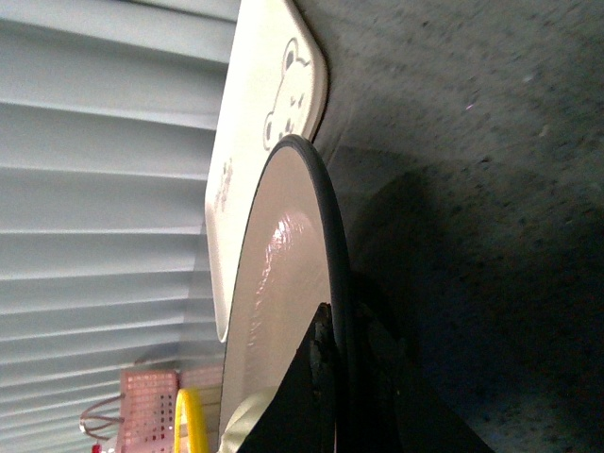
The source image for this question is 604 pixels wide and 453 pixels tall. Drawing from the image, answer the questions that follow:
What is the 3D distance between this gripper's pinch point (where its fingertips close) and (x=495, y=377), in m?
0.062

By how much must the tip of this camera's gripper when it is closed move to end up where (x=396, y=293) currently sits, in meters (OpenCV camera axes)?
(0.034, 0.005, 0.067)

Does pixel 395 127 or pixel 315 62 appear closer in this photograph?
pixel 395 127

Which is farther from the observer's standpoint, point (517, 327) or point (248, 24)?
point (248, 24)

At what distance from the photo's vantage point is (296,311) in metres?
0.205

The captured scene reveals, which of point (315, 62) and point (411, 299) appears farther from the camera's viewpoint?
point (315, 62)

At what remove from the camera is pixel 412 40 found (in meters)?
0.160

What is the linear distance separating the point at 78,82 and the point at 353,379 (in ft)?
1.777

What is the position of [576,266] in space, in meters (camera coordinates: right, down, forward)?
(0.071, 0.009, 0.097)

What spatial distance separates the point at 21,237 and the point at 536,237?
80.8cm

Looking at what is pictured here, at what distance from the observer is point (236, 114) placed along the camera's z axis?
1.531 ft

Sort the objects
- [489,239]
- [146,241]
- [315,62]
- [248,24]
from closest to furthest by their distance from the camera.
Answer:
[489,239], [315,62], [248,24], [146,241]

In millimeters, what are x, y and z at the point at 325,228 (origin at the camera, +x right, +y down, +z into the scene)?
(6, -1, 101)

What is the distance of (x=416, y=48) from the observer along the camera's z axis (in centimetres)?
15.8

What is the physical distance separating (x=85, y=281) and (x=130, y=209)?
0.811 feet

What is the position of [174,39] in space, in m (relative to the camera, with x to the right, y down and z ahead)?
(-0.159, -0.237, 0.461)

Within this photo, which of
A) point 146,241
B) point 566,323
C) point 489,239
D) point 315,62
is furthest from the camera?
point 146,241

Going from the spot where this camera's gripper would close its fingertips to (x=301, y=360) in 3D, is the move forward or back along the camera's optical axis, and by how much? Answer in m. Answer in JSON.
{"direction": "back", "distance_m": 0.026}

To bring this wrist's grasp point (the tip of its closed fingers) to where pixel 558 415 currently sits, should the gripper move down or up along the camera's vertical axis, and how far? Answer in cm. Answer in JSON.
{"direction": "down", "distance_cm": 2.7}

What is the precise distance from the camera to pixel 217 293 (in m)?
0.528

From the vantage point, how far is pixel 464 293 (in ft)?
0.432

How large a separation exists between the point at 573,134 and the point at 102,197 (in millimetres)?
711

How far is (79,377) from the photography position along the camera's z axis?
115.0cm

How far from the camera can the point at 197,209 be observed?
74.8 centimetres

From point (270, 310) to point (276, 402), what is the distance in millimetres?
172

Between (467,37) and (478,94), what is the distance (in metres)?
0.023

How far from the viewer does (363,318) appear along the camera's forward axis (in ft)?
0.292
